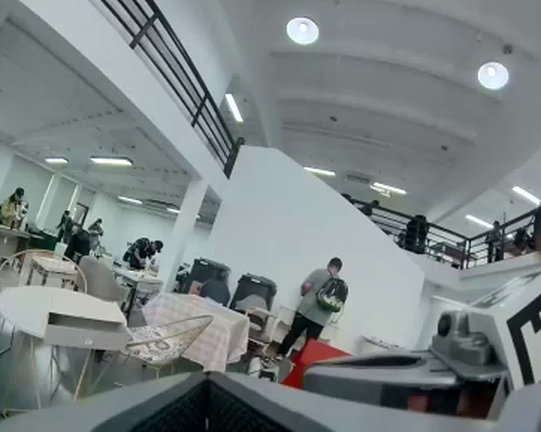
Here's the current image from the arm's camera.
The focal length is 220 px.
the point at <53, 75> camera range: 6.1 ft
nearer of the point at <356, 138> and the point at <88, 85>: The point at <88, 85>
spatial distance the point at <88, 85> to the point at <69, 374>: 10.5 ft
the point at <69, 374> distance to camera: 2.7 ft
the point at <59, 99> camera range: 7.6 ft
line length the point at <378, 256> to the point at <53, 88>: 18.6 ft
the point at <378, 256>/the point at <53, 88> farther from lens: The point at <378, 256>
